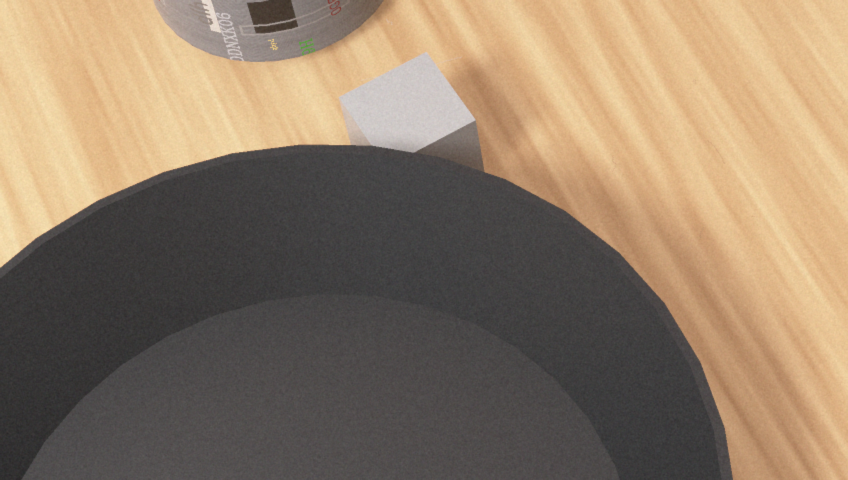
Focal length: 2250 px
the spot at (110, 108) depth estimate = 73.5 centimeters.
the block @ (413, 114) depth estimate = 68.1 centimeters.
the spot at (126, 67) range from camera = 74.4 centimeters.
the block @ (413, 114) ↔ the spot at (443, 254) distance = 4.6 centimeters.
